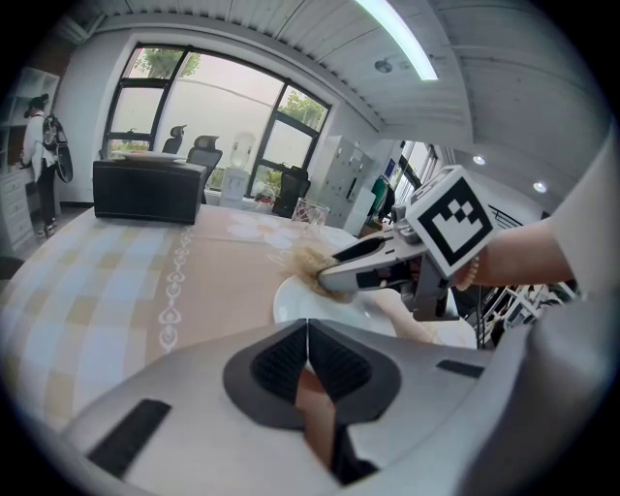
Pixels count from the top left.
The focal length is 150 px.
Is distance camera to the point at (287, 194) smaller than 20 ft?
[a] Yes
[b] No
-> [a] Yes
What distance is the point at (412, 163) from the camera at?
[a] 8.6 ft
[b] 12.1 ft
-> [b] 12.1 ft
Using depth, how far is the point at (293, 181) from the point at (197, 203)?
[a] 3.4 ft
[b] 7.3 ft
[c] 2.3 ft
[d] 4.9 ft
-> [b] 7.3 ft
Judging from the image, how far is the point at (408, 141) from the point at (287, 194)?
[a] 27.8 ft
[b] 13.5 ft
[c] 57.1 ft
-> [b] 13.5 ft
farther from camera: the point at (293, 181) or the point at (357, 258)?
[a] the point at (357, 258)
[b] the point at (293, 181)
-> [b] the point at (293, 181)
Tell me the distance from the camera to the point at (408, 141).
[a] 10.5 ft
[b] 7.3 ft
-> [a] 10.5 ft
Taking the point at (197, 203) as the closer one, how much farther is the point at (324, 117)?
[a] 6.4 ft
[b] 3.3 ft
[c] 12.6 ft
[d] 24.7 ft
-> [a] 6.4 ft
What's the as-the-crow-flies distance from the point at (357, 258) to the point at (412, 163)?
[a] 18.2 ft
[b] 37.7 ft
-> [a] 18.2 ft
